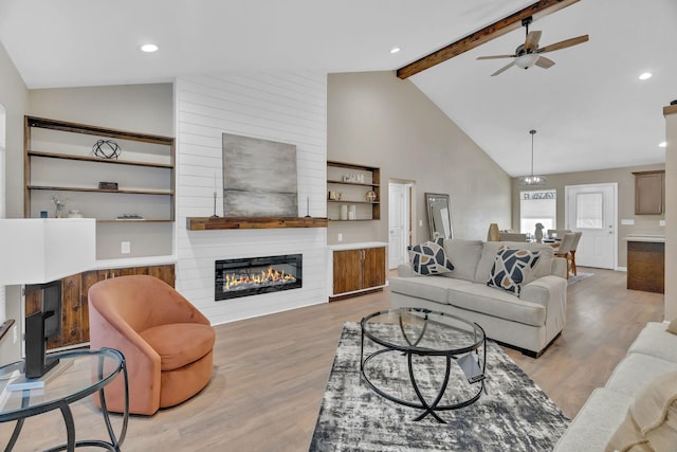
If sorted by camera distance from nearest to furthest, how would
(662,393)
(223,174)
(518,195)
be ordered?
(662,393), (223,174), (518,195)

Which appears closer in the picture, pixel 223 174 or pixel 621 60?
pixel 223 174

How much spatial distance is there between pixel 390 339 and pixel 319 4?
2824 mm

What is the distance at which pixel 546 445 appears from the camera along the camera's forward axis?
160 centimetres

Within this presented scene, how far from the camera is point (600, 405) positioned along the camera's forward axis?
4.49ft

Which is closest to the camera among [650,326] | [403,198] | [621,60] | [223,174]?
[650,326]

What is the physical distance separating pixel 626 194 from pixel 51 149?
10385 mm

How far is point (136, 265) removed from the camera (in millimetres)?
3301

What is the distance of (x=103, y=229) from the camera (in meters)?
3.46

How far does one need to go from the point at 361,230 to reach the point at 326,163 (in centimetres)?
143

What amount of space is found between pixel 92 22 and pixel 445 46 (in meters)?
4.91

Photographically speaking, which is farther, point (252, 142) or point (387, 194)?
point (387, 194)

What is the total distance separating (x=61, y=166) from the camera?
3232mm

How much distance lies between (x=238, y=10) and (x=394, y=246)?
5.67 m

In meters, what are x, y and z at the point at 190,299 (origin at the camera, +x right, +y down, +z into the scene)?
(-1.69, 0.84, 3.76)

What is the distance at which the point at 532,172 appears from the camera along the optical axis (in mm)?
8969

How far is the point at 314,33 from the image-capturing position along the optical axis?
131 inches

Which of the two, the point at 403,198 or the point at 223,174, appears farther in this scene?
the point at 403,198

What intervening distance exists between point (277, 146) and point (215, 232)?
4.61 ft

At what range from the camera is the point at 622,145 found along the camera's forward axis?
22.5ft

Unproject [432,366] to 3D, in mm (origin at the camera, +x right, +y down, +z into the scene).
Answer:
(731, 1098, 2564)

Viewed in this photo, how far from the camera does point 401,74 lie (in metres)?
6.25

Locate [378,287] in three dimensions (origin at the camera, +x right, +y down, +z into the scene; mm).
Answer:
(664, 1027, 5500)
